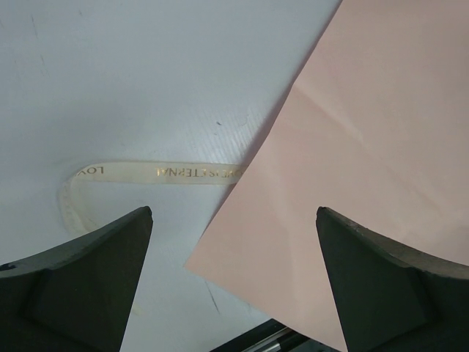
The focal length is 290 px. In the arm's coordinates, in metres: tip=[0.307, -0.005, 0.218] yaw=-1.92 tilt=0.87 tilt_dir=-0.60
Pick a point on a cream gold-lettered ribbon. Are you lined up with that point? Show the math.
Cream gold-lettered ribbon: pixel (143, 172)
Going straight down, the gripper lands at: (188, 187)
Gap right in the image ≈ -0.049 m
Gap up in the image ≈ 0.017 m
Image right, in the arm's axes = (cos(yaw), sin(yaw)) = (cos(-1.92), sin(-1.92)) = (-0.342, -0.940)
Image up, in the arm's axes = (-sin(yaw), cos(yaw)) = (0.940, -0.342)
Move = gap right × image right + gap up × image up = -0.049 × (-0.342, -0.940) + 0.017 × (0.940, -0.342) = (0.033, 0.040) m
Goal = tip + move = (0.307, -0.005) + (0.033, 0.040) = (0.340, 0.035) m
Distance to move = √(0.033² + 0.040²) = 0.052 m
Lined up (within 0.02 m)? 0.052 ≥ 0.02, so no
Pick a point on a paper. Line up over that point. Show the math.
Paper: pixel (367, 142)
Going straight down, the gripper lands at: (188, 187)
Gap right in the image ≈ 0.246 m
Gap up in the image ≈ 0.057 m
Image right, in the arm's axes = (cos(yaw), sin(yaw)) = (cos(-1.92), sin(-1.92)) = (-0.342, -0.940)
Image up, in the arm's axes = (-sin(yaw), cos(yaw)) = (0.940, -0.342)
Move = gap right × image right + gap up × image up = 0.246 × (-0.342, -0.940) + 0.057 × (0.940, -0.342) = (-0.031, -0.251) m
Goal = tip + move = (0.307, -0.005) + (-0.031, -0.251) = (0.276, -0.256) m
Distance to move = √((-0.031)² + (-0.251)²) = 0.253 m
Lined up already (within 0.02 m)? 0.253 ≥ 0.02, so no
